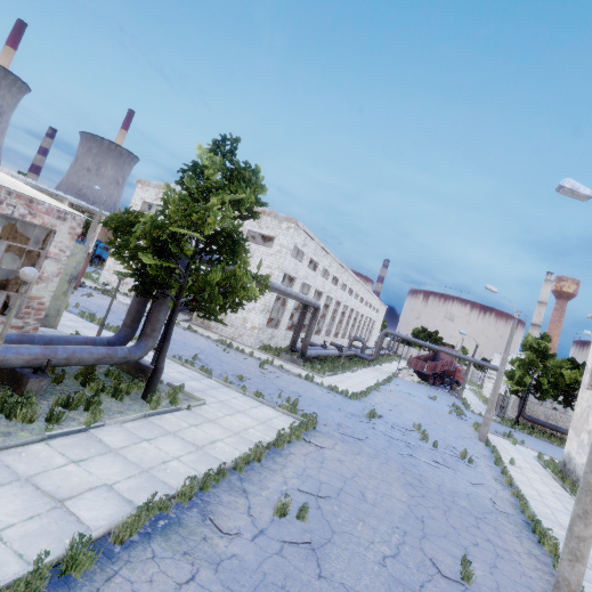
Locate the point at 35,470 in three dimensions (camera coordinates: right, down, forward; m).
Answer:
(-4.88, 3.26, 7.40)

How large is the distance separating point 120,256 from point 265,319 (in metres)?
20.1

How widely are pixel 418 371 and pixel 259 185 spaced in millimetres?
46206

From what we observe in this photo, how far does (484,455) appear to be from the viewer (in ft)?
66.0

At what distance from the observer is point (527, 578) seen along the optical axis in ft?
30.3

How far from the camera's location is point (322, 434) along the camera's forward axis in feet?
49.2

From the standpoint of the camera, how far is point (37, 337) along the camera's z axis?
1099 cm

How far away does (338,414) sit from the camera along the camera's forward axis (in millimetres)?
18799

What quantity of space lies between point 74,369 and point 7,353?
4.05 metres

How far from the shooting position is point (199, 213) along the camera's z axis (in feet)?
37.9

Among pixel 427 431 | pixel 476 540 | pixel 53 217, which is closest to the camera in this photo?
pixel 476 540

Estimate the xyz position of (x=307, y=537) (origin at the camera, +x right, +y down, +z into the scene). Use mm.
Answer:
(265, 4961, 7880)

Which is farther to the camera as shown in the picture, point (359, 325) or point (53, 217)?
point (359, 325)

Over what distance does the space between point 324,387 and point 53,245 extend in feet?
55.9

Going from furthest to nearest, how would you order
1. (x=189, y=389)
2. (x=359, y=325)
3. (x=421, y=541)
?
(x=359, y=325) → (x=189, y=389) → (x=421, y=541)

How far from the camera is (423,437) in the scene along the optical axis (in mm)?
19384

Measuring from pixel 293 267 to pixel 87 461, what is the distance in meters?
26.2

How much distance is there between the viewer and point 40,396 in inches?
409

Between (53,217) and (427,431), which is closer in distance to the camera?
(53,217)

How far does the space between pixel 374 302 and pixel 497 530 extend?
63.2 meters

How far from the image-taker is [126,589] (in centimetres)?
555

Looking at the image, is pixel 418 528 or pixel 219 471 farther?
pixel 418 528

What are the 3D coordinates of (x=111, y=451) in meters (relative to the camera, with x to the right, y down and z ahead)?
(-4.21, 3.52, 8.88)
